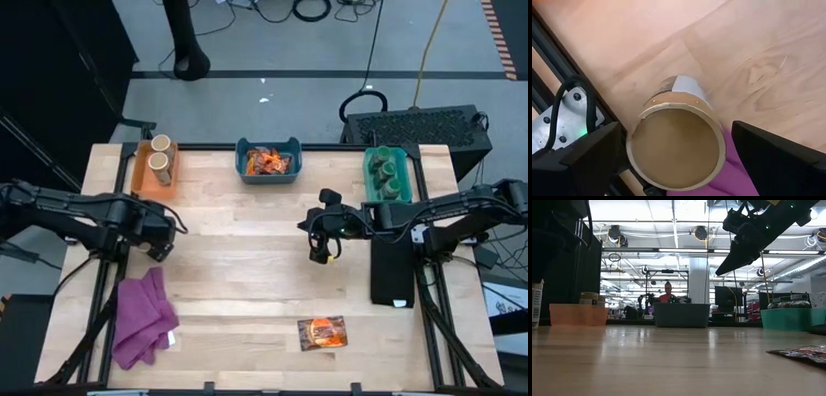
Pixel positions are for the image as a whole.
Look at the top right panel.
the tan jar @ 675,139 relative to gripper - 0.1 centimetres right, 0.2 centimetres down, 0.6 centimetres back
